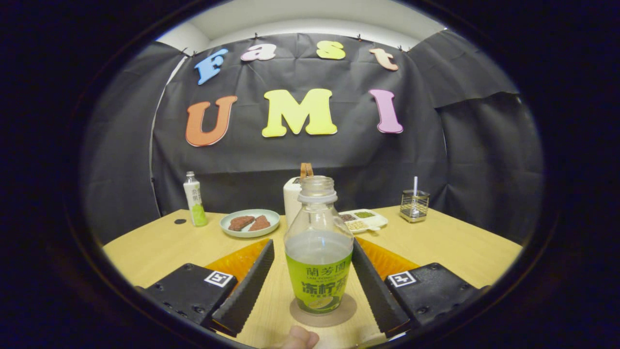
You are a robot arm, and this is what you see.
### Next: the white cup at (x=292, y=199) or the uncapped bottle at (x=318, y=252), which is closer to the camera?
uncapped bottle

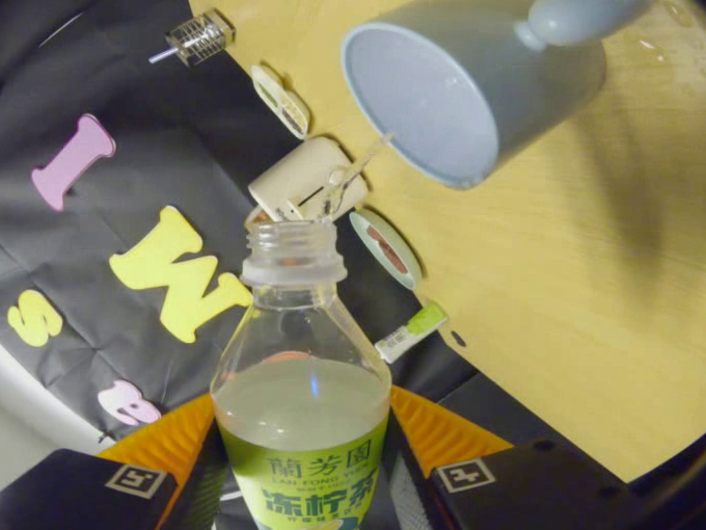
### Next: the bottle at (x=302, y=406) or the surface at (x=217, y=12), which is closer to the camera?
bottle at (x=302, y=406)

